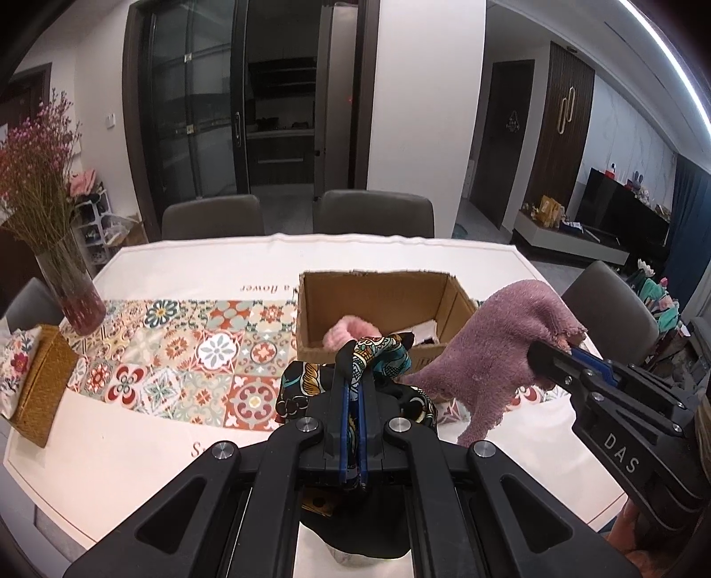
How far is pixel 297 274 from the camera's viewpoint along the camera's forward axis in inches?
25.69

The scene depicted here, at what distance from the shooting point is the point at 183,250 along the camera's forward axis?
73.5cm

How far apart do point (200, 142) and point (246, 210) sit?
109.9cm

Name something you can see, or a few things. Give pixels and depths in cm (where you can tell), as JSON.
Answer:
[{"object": "dark patterned scarf", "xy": [377, 360], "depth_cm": 11.7}, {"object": "patterned tile runner", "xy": [178, 351], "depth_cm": 44.9}, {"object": "open cardboard box", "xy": [377, 289], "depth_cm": 42.3}, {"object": "wicker tissue box", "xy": [40, 383]}, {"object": "white table", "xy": [200, 267], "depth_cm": 66.4}]

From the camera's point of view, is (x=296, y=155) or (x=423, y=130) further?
(x=296, y=155)

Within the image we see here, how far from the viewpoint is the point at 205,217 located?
30.22 inches

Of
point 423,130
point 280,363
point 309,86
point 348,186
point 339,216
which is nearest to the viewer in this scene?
point 280,363

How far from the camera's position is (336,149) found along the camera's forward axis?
1507mm

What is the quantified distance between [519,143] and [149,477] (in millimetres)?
3500

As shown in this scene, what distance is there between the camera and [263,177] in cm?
320.2

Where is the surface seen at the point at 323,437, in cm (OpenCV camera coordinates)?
(-0.8, 4.0, 7.3)

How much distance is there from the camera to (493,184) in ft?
9.355

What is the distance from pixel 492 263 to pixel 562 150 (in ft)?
8.109

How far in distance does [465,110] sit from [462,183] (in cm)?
46.7

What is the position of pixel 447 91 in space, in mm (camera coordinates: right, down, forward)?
(518, -1151, 1098)

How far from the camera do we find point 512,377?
14.7 centimetres

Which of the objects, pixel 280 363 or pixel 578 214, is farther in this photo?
pixel 578 214

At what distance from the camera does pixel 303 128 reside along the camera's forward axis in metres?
2.876
